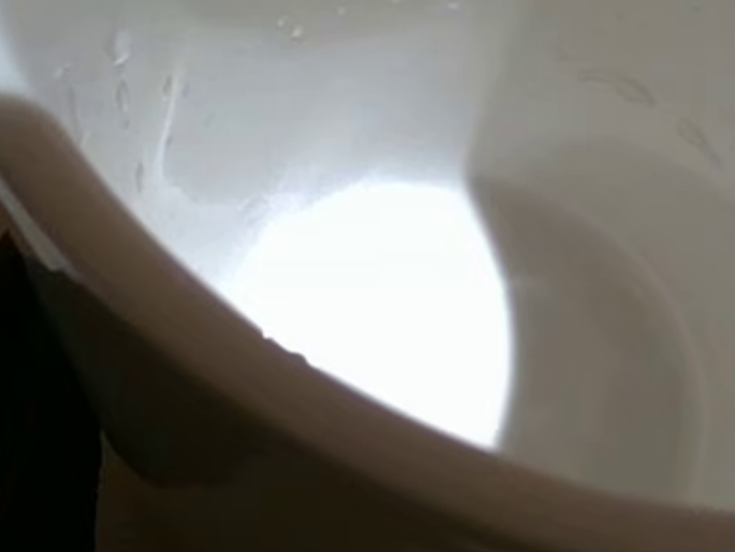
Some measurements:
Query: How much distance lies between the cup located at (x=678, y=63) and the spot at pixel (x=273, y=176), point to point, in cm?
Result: 5.2
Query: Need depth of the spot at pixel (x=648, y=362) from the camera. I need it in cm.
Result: 15.8
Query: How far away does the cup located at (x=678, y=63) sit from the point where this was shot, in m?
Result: 0.135
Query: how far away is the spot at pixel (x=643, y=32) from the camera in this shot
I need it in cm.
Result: 13.6
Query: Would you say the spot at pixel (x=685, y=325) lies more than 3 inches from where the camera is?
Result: yes
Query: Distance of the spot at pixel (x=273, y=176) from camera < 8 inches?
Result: yes
